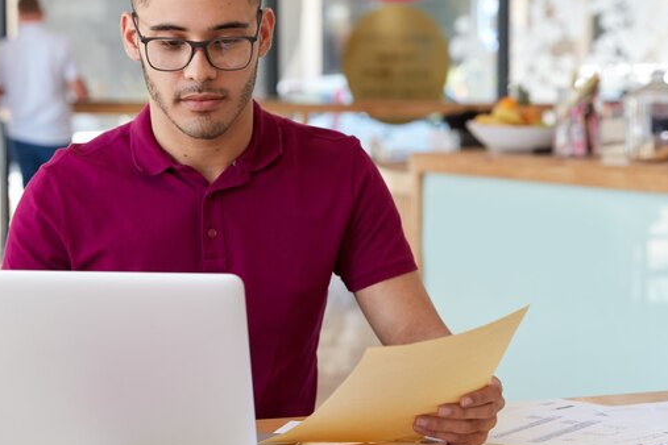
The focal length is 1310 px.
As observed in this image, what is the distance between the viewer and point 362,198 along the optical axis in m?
1.95

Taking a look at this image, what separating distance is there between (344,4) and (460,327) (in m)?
4.28

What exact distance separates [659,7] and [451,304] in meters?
5.00

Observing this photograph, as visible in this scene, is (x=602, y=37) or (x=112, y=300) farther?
(x=602, y=37)

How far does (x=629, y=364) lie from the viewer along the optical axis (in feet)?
10.4

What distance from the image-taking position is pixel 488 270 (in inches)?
143

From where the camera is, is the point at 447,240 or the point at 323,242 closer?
the point at 323,242

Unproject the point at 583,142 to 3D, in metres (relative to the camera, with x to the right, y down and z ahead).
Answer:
(0.70, -0.22, 3.68)

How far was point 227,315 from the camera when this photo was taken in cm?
130

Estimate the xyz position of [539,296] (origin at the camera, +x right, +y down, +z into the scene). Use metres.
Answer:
(0.54, 0.20, 3.45)

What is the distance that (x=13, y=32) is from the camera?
6.91 metres

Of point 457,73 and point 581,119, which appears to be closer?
point 581,119

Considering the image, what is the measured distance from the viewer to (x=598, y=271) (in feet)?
10.8

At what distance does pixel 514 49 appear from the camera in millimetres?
8084

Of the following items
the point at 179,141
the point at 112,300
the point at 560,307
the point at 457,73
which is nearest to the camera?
the point at 112,300

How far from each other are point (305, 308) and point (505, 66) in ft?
20.8

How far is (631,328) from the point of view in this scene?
3.19 meters

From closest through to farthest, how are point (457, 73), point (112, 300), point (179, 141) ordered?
point (112, 300), point (179, 141), point (457, 73)

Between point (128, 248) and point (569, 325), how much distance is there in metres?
1.75

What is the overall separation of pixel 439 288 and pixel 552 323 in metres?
0.50

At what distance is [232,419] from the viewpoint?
1348mm

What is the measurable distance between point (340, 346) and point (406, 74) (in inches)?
118

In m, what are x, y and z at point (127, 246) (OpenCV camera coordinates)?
(-0.29, 0.03, 1.86)
